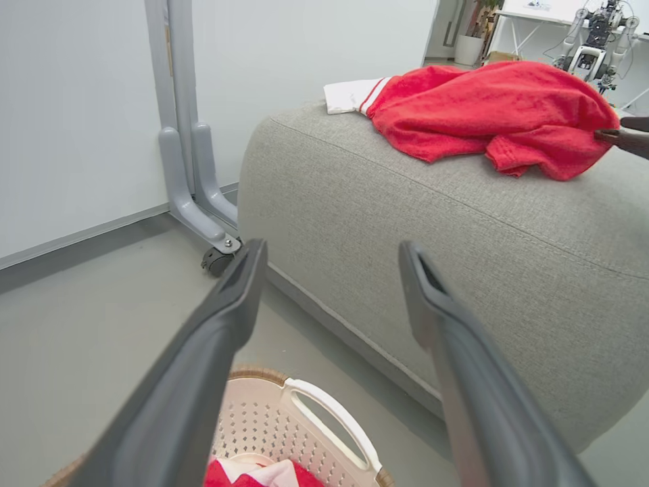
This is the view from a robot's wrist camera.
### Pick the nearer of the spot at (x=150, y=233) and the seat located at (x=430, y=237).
The seat located at (x=430, y=237)

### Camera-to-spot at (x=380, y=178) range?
363 mm

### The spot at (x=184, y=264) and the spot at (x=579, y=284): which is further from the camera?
The spot at (x=184, y=264)

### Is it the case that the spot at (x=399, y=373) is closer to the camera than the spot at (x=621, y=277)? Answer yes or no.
No

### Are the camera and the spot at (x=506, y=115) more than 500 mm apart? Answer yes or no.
No

